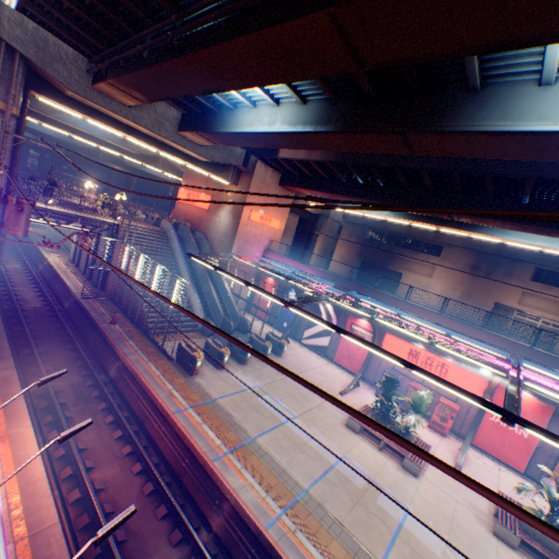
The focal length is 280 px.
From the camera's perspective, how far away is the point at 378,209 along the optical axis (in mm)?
2516

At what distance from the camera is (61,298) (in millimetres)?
23000

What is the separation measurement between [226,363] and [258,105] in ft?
50.9

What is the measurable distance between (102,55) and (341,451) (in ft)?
75.8

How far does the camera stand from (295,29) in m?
6.95

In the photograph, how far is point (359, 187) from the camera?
23141mm

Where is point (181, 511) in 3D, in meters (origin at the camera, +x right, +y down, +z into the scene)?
(-3.33, 7.86, 9.48)

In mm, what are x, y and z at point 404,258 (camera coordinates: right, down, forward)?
(18316, -3127, 40844)

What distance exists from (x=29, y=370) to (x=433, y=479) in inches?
815

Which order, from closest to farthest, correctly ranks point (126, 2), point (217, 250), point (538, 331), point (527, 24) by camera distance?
point (527, 24)
point (126, 2)
point (538, 331)
point (217, 250)

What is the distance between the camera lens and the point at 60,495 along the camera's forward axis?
894cm

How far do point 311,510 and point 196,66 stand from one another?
653 inches

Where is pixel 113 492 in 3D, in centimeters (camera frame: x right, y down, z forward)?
(-578, 743, 977)

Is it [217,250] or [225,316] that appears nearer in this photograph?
[225,316]

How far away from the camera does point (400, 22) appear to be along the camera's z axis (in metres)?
5.85

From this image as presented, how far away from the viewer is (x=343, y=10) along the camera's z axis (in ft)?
19.7

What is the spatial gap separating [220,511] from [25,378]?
1165 cm

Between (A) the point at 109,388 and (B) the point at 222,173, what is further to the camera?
(B) the point at 222,173

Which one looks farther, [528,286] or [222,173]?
[528,286]

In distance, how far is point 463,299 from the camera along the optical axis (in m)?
36.0

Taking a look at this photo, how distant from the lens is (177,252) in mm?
25000

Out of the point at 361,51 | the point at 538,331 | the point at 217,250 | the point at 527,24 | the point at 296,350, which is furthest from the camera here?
the point at 217,250

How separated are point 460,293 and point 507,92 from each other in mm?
33260
